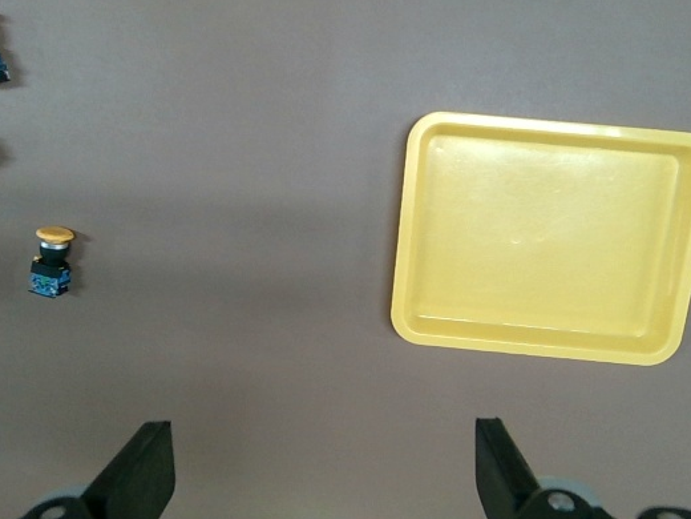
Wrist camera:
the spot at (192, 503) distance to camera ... 69.7 centimetres
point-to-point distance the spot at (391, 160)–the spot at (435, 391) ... 28.7 centimetres
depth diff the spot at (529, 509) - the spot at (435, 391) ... -53.2 centimetres
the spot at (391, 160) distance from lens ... 58.2 centimetres
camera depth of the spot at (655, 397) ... 61.6 centimetres
